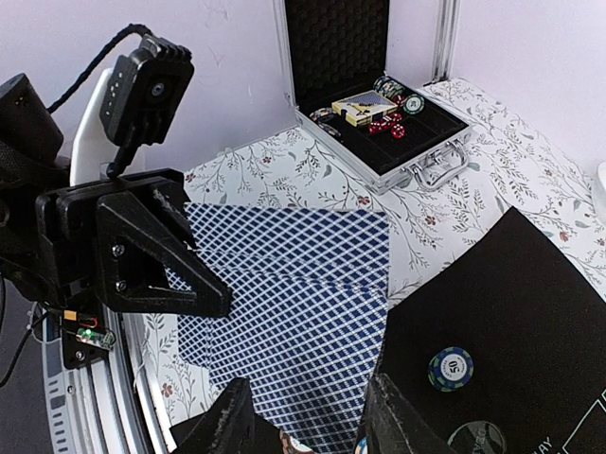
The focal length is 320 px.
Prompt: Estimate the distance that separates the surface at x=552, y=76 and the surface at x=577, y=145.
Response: 125 millimetres

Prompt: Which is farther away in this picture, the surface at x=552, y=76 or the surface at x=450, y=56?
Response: The surface at x=450, y=56

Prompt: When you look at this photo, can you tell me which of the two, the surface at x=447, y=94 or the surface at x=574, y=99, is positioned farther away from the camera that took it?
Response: The surface at x=447, y=94

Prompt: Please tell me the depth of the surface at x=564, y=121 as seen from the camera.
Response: 411 millimetres

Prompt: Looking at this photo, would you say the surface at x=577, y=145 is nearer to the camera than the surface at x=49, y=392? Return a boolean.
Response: False

